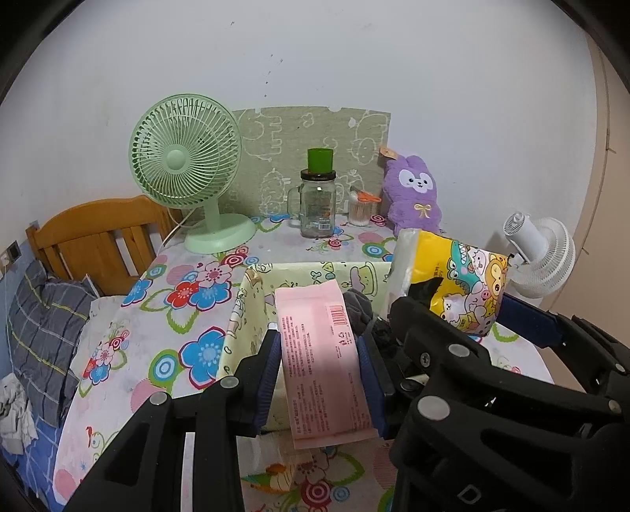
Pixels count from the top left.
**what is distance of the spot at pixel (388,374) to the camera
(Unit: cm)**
8.1 centimeters

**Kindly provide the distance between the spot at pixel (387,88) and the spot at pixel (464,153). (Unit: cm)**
29.3 centimeters

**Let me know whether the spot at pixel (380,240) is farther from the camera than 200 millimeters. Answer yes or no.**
yes

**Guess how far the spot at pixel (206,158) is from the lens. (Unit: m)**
0.335 meters

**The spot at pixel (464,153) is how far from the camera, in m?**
0.544 meters

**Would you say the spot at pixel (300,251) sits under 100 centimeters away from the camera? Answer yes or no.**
yes

